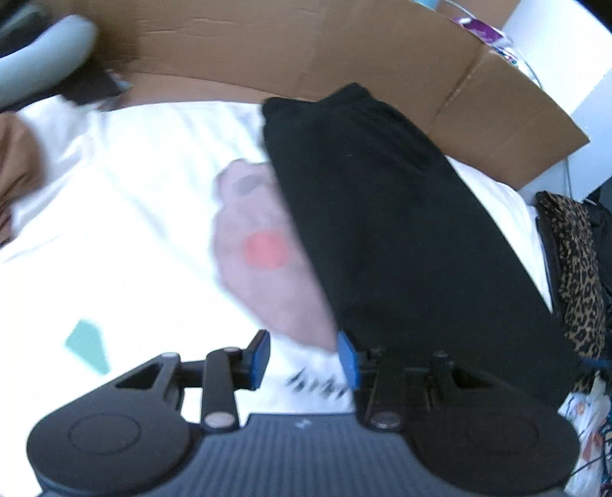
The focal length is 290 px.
[request] what is distance of point (172, 52) to the camera
Answer in centimetres.
[reply] 25.8
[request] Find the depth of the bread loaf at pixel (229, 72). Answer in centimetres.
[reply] not in this picture
[request] Where in the image can you see the white bedding?
[reply] (134, 191)
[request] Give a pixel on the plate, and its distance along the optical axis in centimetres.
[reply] not in view
